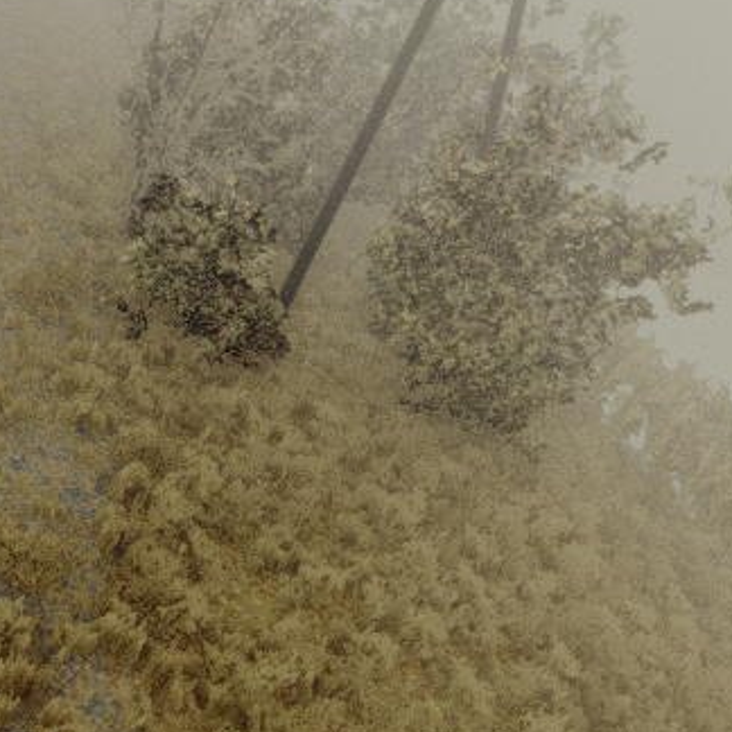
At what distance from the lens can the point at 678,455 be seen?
13350 millimetres

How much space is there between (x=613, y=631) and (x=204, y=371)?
6.51 metres

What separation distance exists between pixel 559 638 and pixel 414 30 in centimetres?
933

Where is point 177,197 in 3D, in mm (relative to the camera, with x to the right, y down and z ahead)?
(-2614, -2369, 10044)

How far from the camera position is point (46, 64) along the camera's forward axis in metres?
22.2

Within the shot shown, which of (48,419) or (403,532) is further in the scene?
(403,532)

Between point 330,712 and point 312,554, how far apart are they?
5.93 feet

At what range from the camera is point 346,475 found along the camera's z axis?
10.5m

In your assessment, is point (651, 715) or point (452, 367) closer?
point (651, 715)

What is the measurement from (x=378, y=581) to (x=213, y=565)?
186cm

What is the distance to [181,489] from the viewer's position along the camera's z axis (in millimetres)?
8470

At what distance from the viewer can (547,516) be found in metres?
10.5

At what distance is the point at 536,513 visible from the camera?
11.2 metres

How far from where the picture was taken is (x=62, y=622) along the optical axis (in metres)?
6.25

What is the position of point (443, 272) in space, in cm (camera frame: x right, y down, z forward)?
(110, -133, 998)

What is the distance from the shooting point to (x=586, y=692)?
8.59 metres

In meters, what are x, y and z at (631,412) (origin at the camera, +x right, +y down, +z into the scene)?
(5.50, 0.92, 14.84)

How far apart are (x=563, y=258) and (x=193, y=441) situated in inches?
236

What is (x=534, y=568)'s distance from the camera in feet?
33.9

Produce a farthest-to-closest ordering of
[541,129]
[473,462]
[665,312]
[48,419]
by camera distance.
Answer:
1. [665,312]
2. [473,462]
3. [541,129]
4. [48,419]

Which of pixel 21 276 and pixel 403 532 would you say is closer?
pixel 403 532

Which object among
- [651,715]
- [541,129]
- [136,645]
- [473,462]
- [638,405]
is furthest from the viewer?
[638,405]

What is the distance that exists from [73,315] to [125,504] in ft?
11.3
